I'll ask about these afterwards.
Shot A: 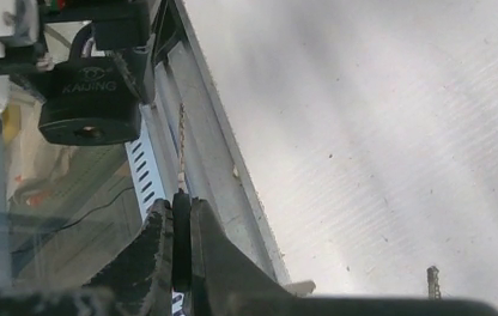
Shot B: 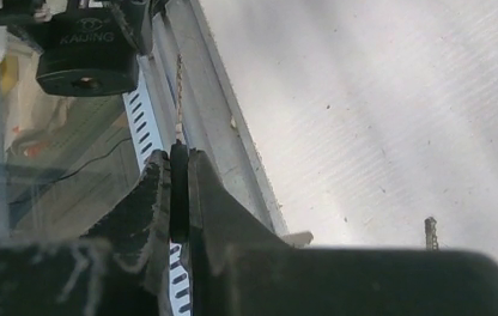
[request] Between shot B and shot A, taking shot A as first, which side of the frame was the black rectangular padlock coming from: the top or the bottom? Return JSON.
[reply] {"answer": "the bottom"}
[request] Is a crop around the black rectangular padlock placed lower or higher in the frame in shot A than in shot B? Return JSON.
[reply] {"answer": "lower"}
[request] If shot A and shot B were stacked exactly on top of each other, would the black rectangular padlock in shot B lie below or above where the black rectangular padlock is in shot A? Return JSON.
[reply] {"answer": "above"}
